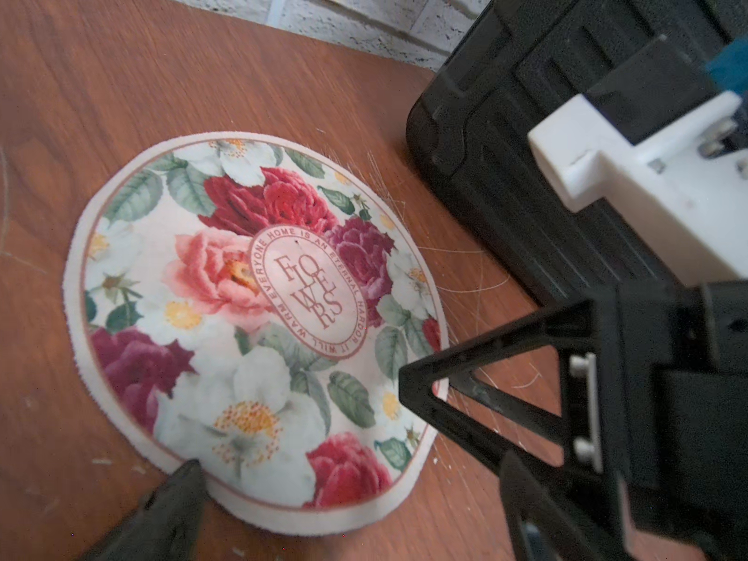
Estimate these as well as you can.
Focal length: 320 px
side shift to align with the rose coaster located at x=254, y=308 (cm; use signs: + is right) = -4
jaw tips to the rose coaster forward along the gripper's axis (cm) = 5
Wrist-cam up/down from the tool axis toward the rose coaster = up
